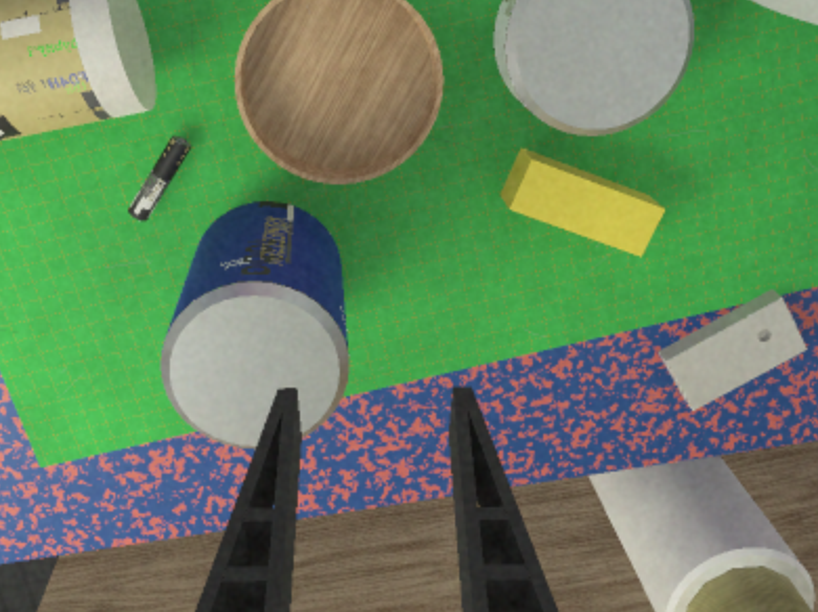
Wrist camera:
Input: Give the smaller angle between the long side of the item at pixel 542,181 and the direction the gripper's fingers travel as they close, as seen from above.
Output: 22°
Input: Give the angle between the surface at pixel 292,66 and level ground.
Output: 0°
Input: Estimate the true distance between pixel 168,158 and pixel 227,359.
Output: 12 cm
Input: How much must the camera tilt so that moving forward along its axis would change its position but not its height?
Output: 65°
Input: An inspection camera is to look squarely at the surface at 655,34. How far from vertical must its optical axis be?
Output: 0°
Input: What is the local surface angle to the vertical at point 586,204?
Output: 90°
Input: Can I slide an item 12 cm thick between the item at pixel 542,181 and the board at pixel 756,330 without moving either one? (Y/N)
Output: N
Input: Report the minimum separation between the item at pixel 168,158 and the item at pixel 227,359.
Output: 3 cm
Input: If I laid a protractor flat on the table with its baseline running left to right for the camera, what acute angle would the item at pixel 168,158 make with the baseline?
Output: 56°
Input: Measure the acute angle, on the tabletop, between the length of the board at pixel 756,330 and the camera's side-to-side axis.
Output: 30°
